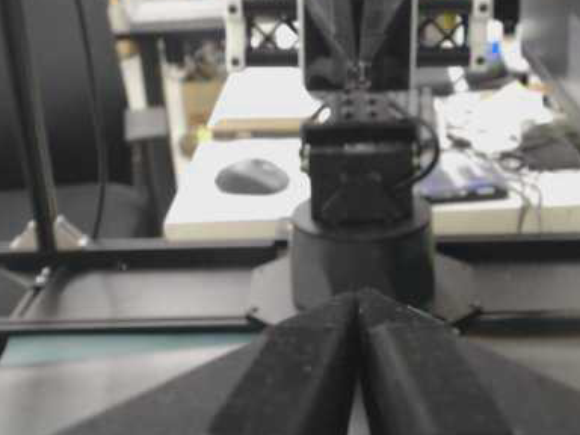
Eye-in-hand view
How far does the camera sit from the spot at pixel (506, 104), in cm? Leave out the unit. 124.0
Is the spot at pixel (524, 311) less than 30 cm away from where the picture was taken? Nope.
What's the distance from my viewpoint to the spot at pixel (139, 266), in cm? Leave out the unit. 82.5
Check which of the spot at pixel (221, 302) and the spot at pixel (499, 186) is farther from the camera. spot at pixel (499, 186)
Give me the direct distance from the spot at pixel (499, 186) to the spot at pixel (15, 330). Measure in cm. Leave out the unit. 52.2
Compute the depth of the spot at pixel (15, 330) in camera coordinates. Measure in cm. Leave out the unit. 71.3
